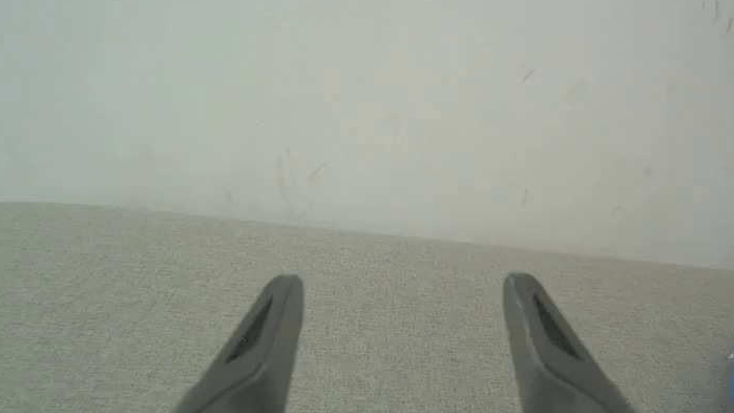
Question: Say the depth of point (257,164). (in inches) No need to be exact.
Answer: 22 in

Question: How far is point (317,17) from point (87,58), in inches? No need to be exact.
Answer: 9 in

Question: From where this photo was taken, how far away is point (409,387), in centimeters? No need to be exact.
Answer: 26 cm

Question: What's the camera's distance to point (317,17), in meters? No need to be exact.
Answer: 0.48 m

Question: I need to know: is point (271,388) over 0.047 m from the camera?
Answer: yes

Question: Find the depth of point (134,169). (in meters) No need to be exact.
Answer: 0.56 m

